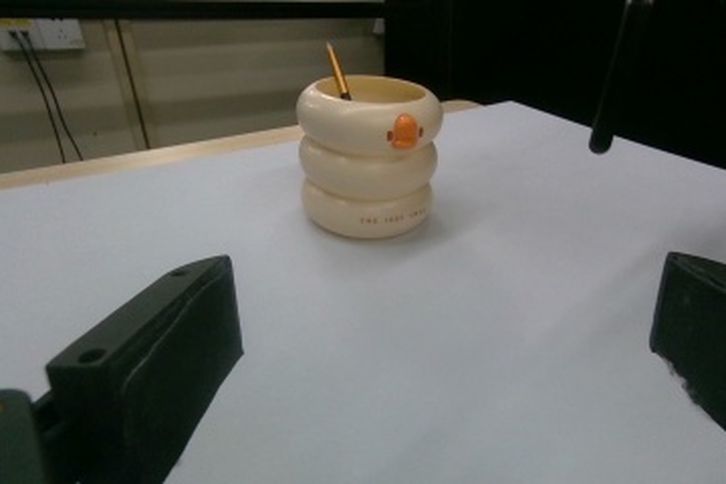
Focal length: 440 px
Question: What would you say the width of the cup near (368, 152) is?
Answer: 9.6 cm

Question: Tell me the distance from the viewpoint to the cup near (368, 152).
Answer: 28.1 cm

